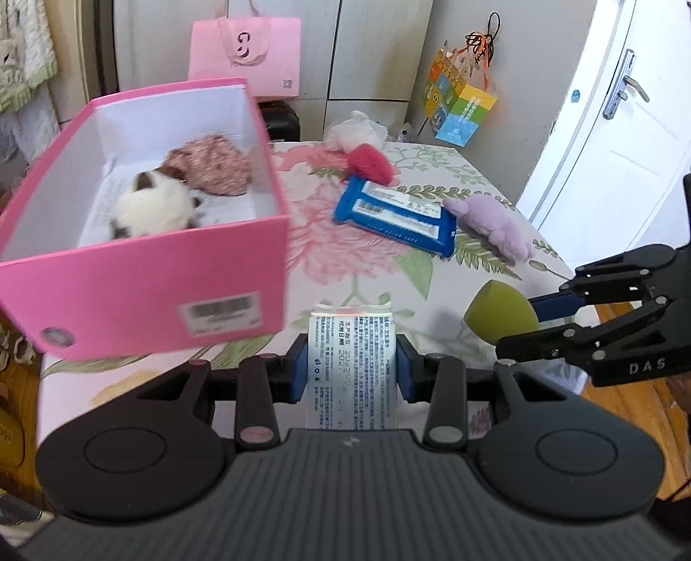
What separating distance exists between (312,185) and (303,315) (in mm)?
182

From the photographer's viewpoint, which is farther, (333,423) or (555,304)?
(555,304)

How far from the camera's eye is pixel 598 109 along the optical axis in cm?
55.5

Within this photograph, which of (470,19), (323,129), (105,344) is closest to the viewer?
(105,344)

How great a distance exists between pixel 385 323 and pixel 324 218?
20.9cm

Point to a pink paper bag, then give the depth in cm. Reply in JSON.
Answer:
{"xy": [245, 56], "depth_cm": 71.3}

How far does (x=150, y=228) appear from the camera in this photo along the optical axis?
213 mm

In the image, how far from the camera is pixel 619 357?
108mm

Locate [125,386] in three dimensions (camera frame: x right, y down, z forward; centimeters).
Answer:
(-15.8, 8.5, 17.5)

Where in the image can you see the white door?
[626, 129]

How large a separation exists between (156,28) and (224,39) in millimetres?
231

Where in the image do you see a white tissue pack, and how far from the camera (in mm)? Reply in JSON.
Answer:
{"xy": [351, 358], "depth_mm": 138}

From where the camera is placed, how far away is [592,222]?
0.894 m

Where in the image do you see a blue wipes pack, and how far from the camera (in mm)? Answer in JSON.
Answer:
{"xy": [397, 215], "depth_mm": 330}

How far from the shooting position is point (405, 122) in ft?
3.978

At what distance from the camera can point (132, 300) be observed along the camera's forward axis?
152 mm

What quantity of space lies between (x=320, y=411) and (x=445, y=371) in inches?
2.46

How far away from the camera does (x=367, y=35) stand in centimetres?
88.2

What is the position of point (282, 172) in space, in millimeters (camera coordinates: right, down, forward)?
(-82, -115, 382)

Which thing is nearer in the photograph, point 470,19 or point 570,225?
point 470,19

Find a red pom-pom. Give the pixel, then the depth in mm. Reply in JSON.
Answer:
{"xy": [369, 162], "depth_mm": 357}

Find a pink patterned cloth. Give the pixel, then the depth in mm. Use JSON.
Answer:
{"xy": [212, 164], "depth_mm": 306}

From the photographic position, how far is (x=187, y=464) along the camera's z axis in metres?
0.047
